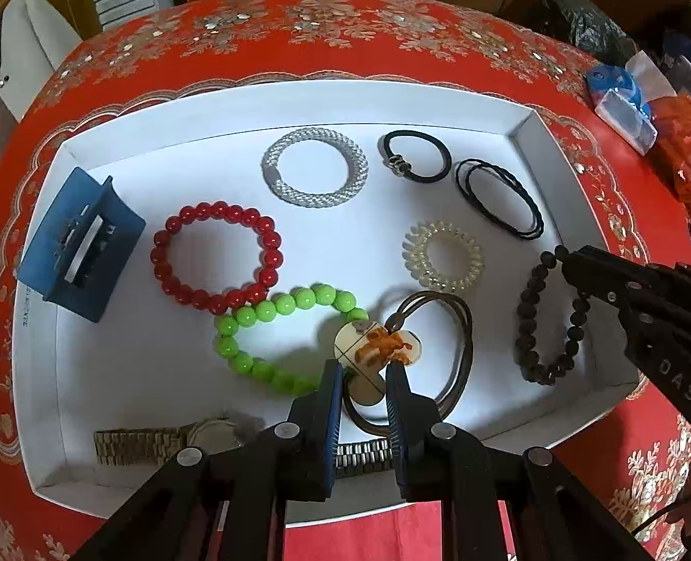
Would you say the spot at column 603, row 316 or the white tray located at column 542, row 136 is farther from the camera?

the white tray located at column 542, row 136

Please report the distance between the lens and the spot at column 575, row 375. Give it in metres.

0.153 m

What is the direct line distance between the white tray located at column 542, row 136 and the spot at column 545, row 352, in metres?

0.154 m

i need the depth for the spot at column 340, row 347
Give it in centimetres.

12.9 cm

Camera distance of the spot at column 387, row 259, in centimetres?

16.0 cm

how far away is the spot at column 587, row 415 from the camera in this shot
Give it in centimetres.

12.0 cm

